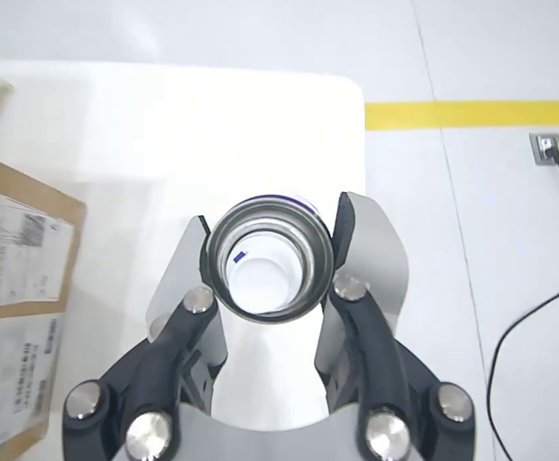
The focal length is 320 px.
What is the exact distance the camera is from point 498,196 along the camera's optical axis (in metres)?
0.969

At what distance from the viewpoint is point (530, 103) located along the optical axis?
1054 mm

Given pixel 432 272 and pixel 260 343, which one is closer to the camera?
pixel 260 343

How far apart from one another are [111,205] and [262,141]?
172mm

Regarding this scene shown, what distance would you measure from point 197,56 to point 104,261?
0.934 metres

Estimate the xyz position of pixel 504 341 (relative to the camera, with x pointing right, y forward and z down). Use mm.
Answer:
(625, 897, 318)

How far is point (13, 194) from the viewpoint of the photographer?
0.778 feet

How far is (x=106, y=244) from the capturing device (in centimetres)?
33.0

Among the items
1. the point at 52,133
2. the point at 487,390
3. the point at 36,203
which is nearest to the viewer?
the point at 36,203

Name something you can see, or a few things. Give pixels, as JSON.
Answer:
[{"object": "silver metal can", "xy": [268, 269]}]

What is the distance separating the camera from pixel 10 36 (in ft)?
3.338

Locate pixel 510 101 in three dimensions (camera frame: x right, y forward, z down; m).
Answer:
(0.792, 1.049, -0.430)

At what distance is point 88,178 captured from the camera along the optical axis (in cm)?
33.8

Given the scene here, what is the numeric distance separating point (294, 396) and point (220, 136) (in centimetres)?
27.6

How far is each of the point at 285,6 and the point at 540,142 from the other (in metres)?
0.996

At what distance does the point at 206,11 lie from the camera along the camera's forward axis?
1.062m

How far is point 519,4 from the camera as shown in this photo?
1.144 metres

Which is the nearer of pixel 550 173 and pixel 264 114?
pixel 264 114
